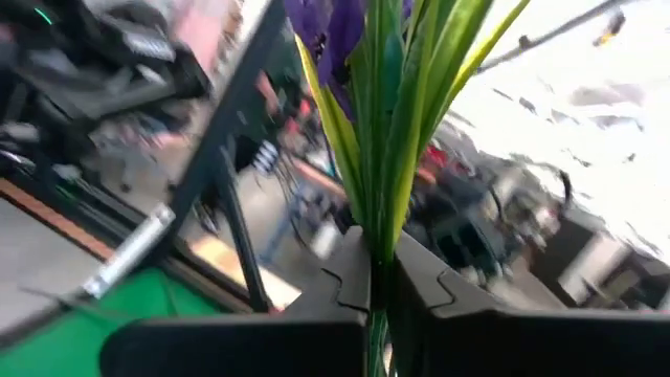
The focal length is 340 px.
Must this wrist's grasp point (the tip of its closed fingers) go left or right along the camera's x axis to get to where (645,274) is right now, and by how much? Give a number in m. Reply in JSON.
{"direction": "right", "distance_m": 2.793}

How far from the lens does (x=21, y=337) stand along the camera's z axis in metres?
0.362

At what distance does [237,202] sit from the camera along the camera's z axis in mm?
527

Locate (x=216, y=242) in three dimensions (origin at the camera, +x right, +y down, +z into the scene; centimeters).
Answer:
(-25.0, 12.0, 72.0)

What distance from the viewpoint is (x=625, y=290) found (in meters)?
3.097

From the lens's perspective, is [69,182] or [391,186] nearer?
[391,186]

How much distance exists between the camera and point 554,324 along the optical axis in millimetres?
34

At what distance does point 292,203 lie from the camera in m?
1.872

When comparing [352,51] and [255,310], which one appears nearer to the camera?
[352,51]

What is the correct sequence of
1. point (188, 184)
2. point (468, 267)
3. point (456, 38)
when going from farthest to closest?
point (188, 184) → point (468, 267) → point (456, 38)

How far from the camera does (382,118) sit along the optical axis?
8.9 centimetres

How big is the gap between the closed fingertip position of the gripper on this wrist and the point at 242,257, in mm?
461

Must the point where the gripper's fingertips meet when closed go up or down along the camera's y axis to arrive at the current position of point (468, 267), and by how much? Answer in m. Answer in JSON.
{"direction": "down", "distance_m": 0.062}

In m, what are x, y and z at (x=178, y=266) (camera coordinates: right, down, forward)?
(-0.263, 0.136, 0.572)

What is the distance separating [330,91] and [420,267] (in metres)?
0.051

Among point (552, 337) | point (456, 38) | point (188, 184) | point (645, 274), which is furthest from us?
point (645, 274)

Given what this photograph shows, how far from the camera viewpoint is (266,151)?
6.305 ft

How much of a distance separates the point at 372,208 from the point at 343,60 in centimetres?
4.0

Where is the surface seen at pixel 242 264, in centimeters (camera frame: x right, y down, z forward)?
(-14.4, 12.3, 53.4)

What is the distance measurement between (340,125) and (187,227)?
0.529 meters

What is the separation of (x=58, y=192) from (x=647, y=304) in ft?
13.820

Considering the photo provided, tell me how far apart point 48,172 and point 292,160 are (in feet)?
4.419

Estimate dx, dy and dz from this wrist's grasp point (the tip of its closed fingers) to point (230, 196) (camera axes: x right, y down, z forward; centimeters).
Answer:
(-16.9, -0.3, 41.1)

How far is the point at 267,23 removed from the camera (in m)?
0.477

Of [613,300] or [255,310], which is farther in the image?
[613,300]

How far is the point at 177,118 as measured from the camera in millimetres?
2252

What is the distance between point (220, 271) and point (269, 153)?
1361mm
